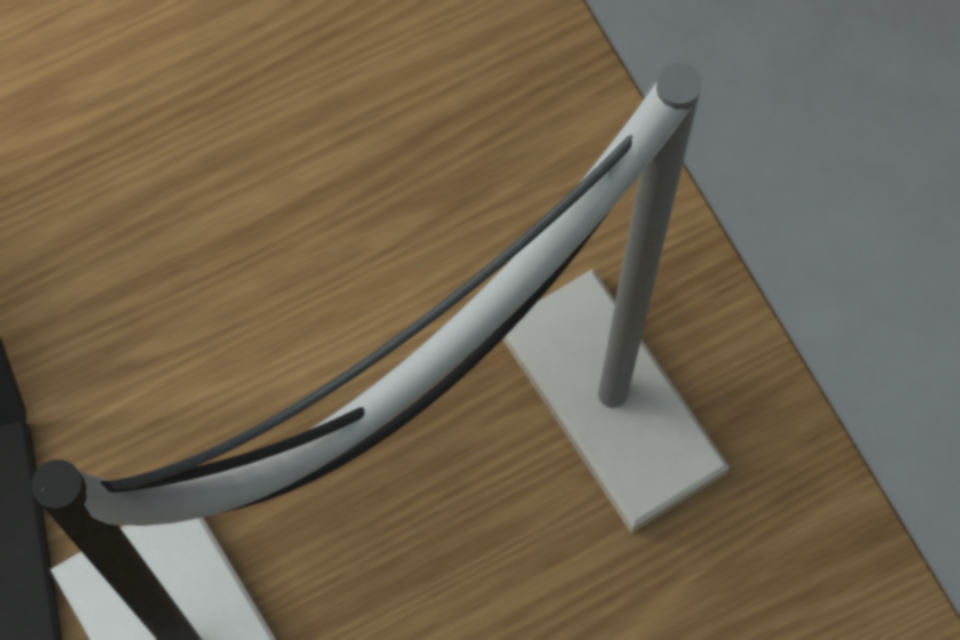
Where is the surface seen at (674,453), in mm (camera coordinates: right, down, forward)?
(84, 58, 887)

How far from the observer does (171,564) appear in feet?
2.857

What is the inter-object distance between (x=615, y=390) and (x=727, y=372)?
0.232ft

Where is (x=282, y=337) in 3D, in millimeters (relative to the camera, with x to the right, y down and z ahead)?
(-89, 8, 920)

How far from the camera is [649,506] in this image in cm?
87.9

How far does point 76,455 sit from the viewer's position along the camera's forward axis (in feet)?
2.959

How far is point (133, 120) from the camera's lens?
3.130ft

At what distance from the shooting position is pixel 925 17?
1846mm

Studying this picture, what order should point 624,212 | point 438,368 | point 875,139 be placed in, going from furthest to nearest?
point 875,139 → point 624,212 → point 438,368

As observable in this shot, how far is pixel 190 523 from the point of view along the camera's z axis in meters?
0.877

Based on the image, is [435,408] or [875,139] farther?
[875,139]

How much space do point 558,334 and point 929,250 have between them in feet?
3.088

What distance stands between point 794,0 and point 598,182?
1.270 m

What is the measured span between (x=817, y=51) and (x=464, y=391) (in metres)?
1.012

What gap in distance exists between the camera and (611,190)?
0.631 metres

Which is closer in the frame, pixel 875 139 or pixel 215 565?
pixel 215 565

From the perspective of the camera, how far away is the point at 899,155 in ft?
5.913

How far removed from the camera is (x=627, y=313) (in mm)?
774

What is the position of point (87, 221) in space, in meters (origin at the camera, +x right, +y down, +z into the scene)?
(-0.180, -0.045, 0.938)

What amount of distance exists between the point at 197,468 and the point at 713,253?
0.351 meters

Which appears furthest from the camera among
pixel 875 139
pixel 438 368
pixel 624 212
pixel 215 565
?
pixel 875 139

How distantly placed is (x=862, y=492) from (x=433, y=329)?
0.203 metres
